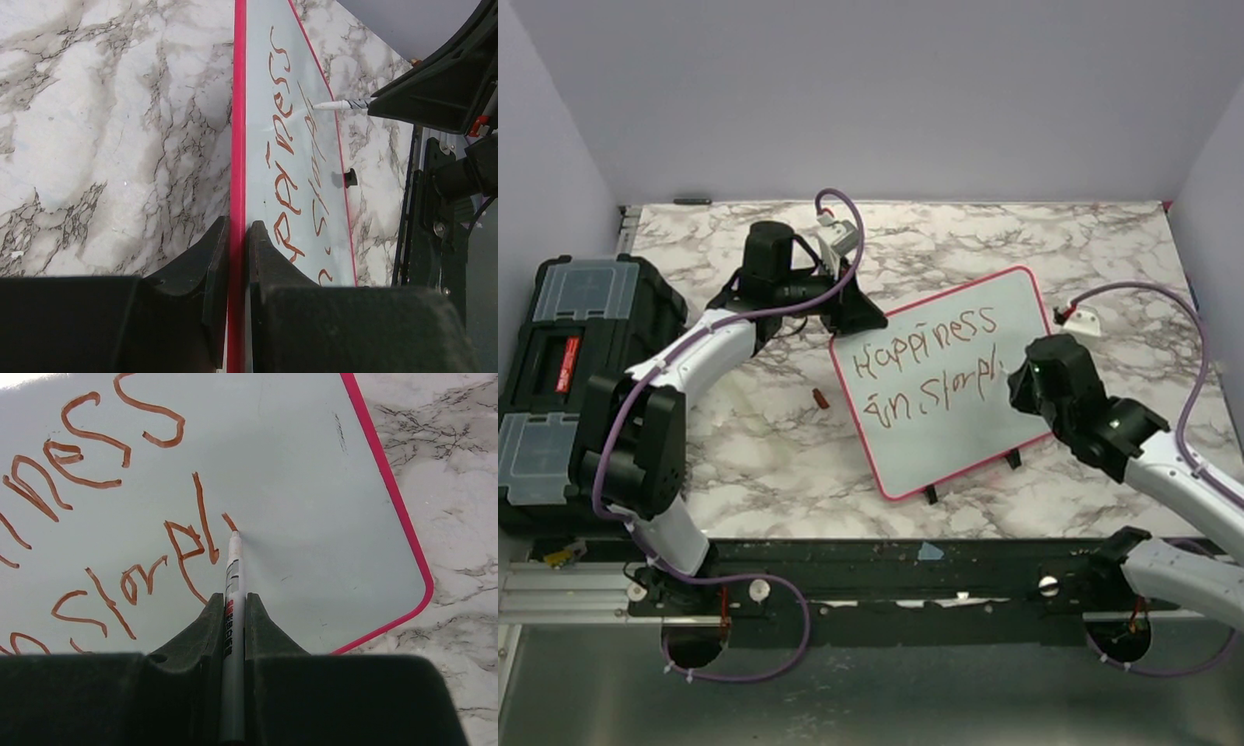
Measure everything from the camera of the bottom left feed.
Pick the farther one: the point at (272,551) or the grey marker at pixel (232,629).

Looks like the point at (272,551).

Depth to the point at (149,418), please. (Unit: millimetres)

I'd estimate 159 millimetres.

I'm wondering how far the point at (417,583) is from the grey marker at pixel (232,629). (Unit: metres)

That's roughly 0.17 metres.

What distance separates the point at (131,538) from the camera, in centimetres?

Around 19 centimetres.

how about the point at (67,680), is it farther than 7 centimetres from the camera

No

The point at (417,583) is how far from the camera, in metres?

The depth is 0.22 metres.

